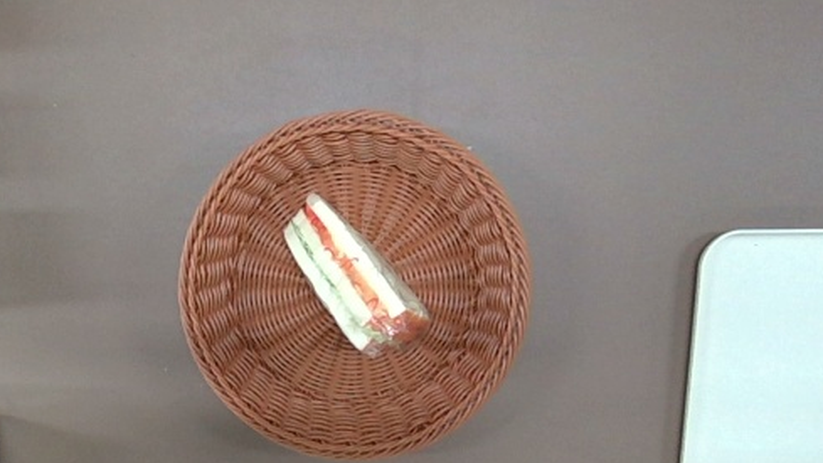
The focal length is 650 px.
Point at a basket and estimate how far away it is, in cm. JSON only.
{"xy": [238, 366], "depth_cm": 58.3}
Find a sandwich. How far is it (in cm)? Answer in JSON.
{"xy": [357, 273], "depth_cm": 49.4}
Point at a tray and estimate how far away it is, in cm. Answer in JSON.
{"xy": [780, 369], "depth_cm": 60.5}
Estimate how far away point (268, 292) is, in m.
0.589
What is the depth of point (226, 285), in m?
0.581
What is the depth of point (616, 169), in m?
0.576
